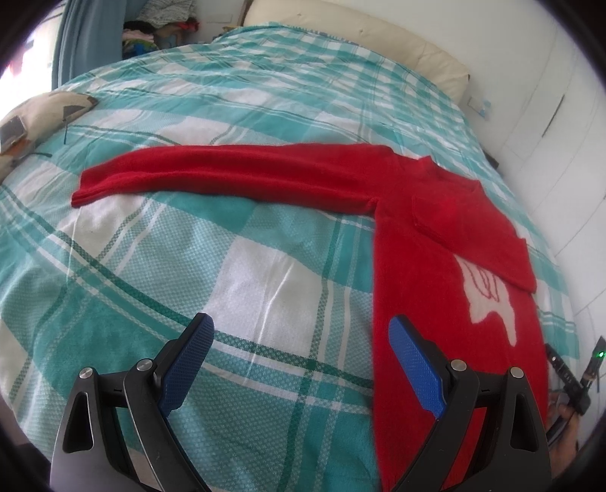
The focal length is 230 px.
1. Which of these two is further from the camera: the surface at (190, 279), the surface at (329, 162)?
That would be the surface at (329, 162).
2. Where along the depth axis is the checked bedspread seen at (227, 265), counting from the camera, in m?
Maybe 0.160 m.
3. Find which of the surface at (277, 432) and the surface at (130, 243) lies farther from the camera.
My answer is the surface at (130, 243).
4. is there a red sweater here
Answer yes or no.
Yes.
